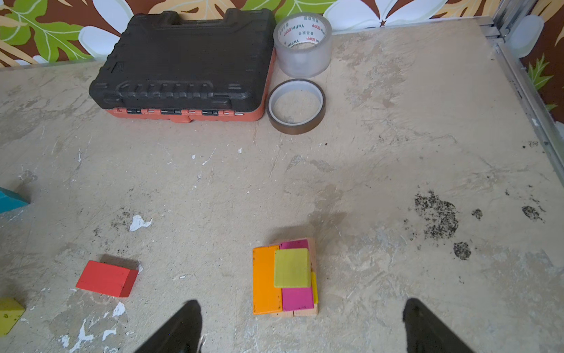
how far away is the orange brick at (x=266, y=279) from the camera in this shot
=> About 23.1 cm.
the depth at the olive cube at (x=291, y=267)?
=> Depth: 20.3 cm.
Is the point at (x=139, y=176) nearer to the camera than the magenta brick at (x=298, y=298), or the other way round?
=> That's the magenta brick at (x=298, y=298).
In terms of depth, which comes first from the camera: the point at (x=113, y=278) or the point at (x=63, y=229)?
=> The point at (x=113, y=278) is closest.
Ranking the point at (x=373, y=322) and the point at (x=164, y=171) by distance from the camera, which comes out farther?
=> The point at (x=164, y=171) is farther.
